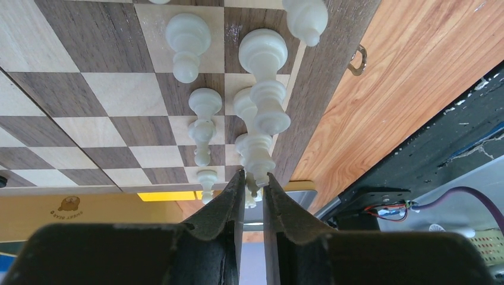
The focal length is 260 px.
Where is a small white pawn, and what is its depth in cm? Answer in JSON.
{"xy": [188, 31], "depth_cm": 9.0}
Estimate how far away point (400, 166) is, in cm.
28.0
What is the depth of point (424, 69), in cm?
15.5
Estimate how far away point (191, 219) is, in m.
0.079
